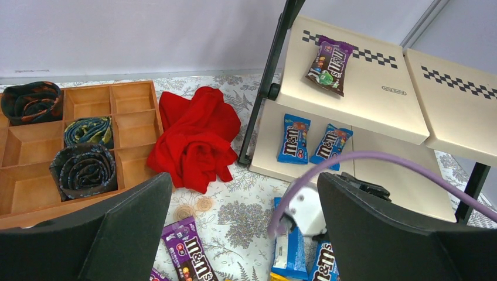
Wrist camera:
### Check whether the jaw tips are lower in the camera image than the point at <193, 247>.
No.

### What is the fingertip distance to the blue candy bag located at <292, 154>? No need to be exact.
Roughly 39 cm.

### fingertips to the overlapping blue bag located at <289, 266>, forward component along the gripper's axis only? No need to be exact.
It's 3 cm.

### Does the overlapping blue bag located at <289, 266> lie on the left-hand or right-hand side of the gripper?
It's right for the overlapping blue bag located at <289, 266>.

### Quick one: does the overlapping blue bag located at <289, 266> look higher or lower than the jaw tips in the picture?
In the picture, the overlapping blue bag located at <289, 266> appears lower than the jaw tips.

